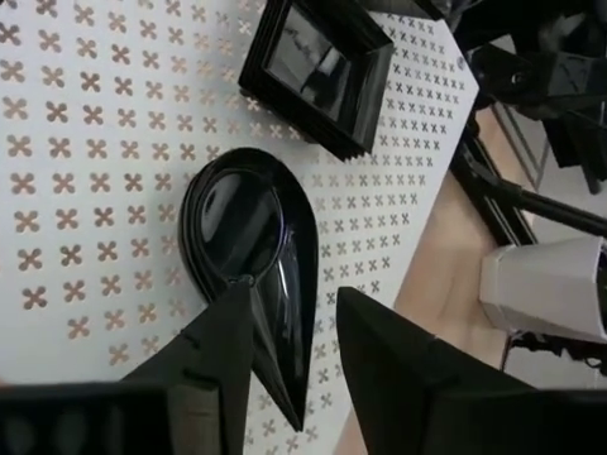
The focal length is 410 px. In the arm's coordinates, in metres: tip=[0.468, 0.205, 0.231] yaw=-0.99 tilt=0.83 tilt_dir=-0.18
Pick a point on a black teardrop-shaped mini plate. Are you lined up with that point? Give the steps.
Black teardrop-shaped mini plate: at (245, 247)
Where the gripper would land if it went straight down: (201, 308)
Error right in the picture ≈ 0.007 m
Error up in the picture ≈ 0.020 m
Picture right, in the arm's axes = (cos(yaw), sin(yaw)) = (cos(-0.99), sin(-0.99)) = (0.549, -0.836)
Picture up, in the arm's axes = (-sin(yaw), cos(yaw)) = (0.836, 0.549)
Move = error right * picture right + error up * picture up = 0.007 * (0.549, -0.836) + 0.020 * (0.836, 0.549) = (0.021, 0.005) m
New position = tip + move = (0.468, 0.205) + (0.021, 0.005) = (0.489, 0.210) m
Length of the move = sqrt(0.021^2 + 0.005^2) = 0.022 m
Lined up (within 0.02 m)? 0.022 >= 0.02, so no
